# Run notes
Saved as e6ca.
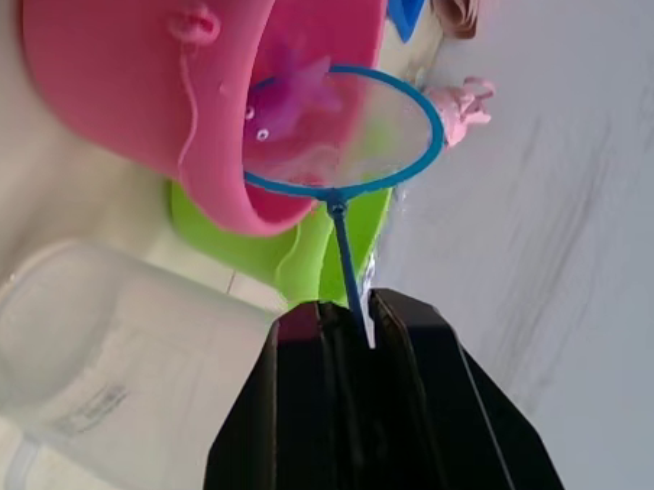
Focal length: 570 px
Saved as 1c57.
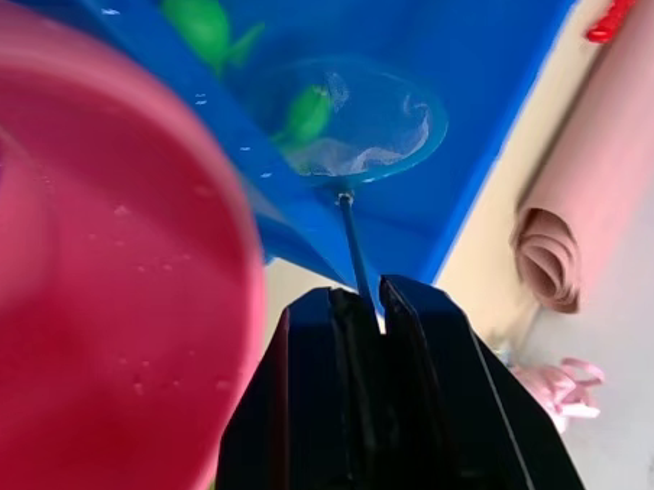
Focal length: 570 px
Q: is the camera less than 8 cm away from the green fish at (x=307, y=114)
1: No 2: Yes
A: 1: No
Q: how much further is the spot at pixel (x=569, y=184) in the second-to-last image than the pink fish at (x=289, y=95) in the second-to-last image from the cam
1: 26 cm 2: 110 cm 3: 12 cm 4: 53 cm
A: 4: 53 cm
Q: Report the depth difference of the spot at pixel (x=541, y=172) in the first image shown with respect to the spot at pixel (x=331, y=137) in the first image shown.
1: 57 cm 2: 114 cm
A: 1: 57 cm
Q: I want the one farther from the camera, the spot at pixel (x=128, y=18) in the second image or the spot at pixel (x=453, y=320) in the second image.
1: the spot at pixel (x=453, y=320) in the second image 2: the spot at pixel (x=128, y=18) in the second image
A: 2: the spot at pixel (x=128, y=18) in the second image
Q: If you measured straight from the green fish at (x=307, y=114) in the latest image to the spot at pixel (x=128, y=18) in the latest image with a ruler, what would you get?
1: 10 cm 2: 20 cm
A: 1: 10 cm
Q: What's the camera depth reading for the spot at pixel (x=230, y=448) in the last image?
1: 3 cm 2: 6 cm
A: 2: 6 cm
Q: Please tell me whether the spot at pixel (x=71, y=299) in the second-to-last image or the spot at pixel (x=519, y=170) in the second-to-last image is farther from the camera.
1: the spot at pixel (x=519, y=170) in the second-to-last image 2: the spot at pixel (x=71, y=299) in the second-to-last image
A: 1: the spot at pixel (x=519, y=170) in the second-to-last image
